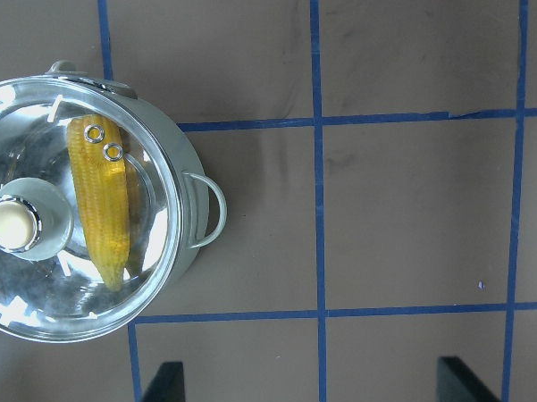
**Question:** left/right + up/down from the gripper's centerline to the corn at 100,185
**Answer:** The alignment correction needed for the corn at 100,185 in the end effector's frame is 7.4 inches to the left and 2.5 inches up.

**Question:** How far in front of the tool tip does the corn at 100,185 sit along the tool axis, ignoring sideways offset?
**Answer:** The remaining forward travel before the fingers are even with the corn at 100,185 is 10.1 inches.

